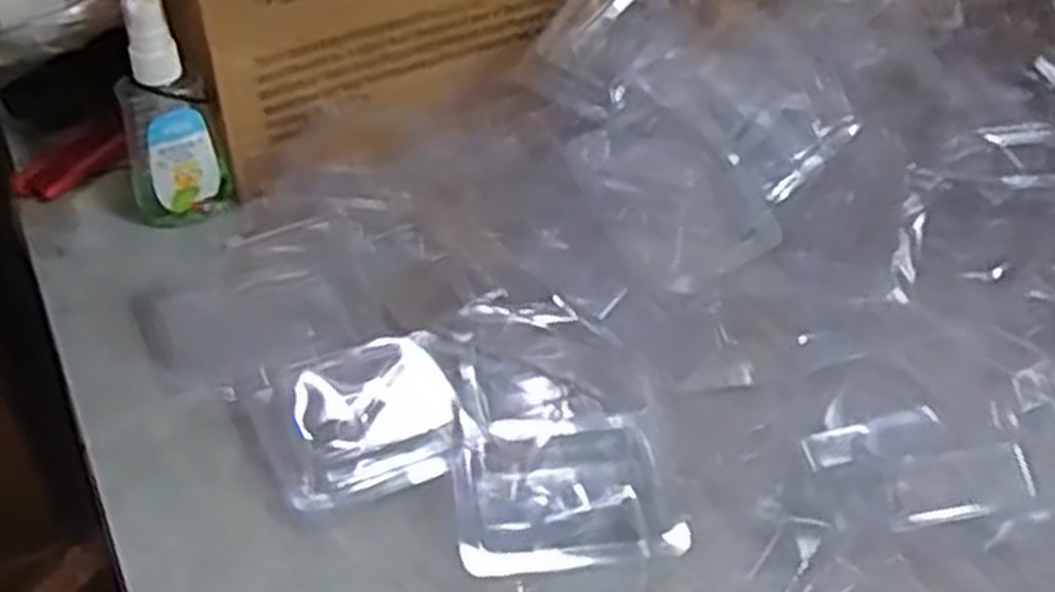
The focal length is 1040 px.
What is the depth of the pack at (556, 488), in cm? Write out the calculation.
Edge pixels: (455, 521), (686, 523)
Actual size ≈ 9.8 cm
Size in pixels = √((686 − 455)² + (523 − 521)²) = 231 px
Depth = focal length × actual size ÷ size in pixels = 1040 × 9.8 ÷ 231 = 44.1 cm
